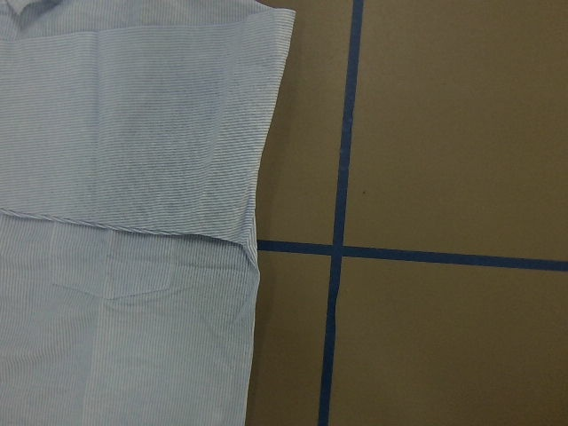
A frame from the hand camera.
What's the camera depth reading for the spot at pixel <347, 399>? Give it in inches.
Roughly 15.0 inches.

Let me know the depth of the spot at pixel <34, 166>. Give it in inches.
Roughly 15.0 inches.

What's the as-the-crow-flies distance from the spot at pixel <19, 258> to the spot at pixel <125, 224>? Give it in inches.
Roughly 4.0 inches.

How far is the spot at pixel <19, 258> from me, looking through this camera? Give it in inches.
Roughly 14.8 inches.

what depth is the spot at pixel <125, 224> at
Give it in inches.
Roughly 14.9 inches.

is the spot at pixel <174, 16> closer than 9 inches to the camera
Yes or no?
No.

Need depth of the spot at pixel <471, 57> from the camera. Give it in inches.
Roughly 15.5 inches.

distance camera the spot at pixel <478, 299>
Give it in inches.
Roughly 15.2 inches.

